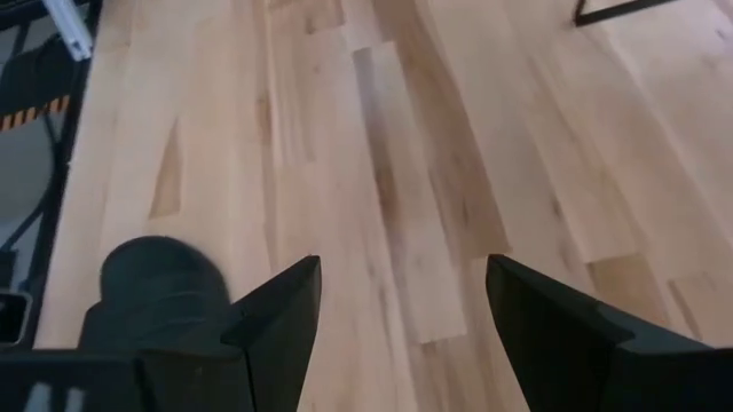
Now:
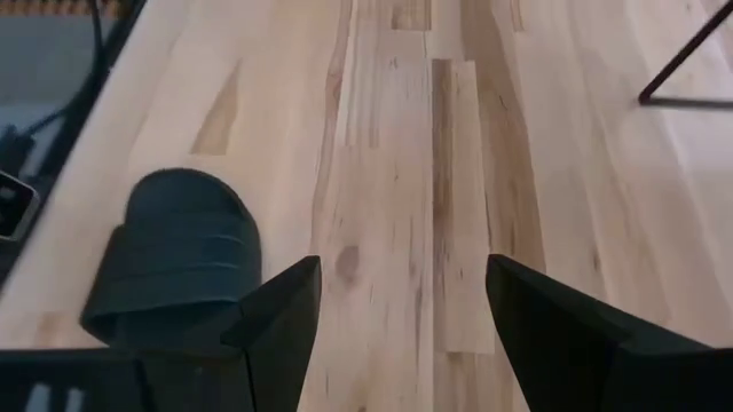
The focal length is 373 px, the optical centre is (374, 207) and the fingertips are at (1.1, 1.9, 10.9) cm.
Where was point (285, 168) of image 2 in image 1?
[234, 207]
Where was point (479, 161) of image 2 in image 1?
[416, 141]
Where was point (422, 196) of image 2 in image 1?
[366, 193]
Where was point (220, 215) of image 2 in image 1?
[178, 273]
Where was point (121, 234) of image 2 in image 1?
[98, 309]
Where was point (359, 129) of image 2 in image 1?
[294, 147]
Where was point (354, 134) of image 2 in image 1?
[290, 153]
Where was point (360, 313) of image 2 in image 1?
[329, 325]
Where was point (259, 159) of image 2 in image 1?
[209, 206]
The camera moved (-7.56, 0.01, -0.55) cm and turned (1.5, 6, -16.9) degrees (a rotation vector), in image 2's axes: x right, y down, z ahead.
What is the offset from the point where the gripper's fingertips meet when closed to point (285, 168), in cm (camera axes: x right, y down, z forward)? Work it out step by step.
In image 1: (234, 207)
Lens distortion: small
With the camera's turn undone = (234, 207) rotated by (-1.5, -6, 16.9) degrees = (193, 168)
Shift in x = 193 - 285 = -92 px
Pixels from centre = 193 - 374 = -181 px
Depth = (focal length · move right - pixels from centre · move ahead) / shift = (373 · (-7.56) - (-181) · (-0.55)) / (-92) = (-2819.88 - 99.55) / (-92) = -2919.43 / (-92) = 31.7 cm
Right of the camera = (x - centre x) · depth / focal length = (285 - 374) · 31.7 / 373 = -7.6 cm
Down from the camera = (y - centre y) · depth / focal length = (168 - 207) · 31.7 / 373 = -3.3 cm
Offset = (right, down, depth) - fingertips = (-7.6, -3.3, 31.7) - (1.1, 1.9, 10.9) = (-8.7, -5.2, 20.8) cm
Between the fingers? no
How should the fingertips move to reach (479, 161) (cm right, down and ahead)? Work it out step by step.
In image 1: (416, 141)
Lens distortion: small
With the camera's turn undone = (416, 141) rotated by (-1.5, -6, 16.9) degrees = (393, 161)
Shift in x = 393 - 479 = -86 px
Pixels from centre = 393 - 374 = 19 px
Depth = (focal length · move right - pixels from centre · move ahead) / shift = (373 · (-7.56) - 19 · (-0.55)) / (-86) = (-2819.88 - (-10.45)) / (-86) = -2809.43 / (-86) = 32.7 cm
Right of the camera = (x - centre x) · depth / focal length = (479 - 374) · 32.7 / 373 = 9.2 cm
Down from the camera = (y - centre y) · depth / focal length = (161 - 207) · 32.7 / 373 = -4.0 cm
Offset = (right, down, depth) - fingertips = (9.2, -4.0, 32.7) - (1.1, 1.9, 10.9) = (8.1, -5.9, 21.8) cm
Between the fingers? no
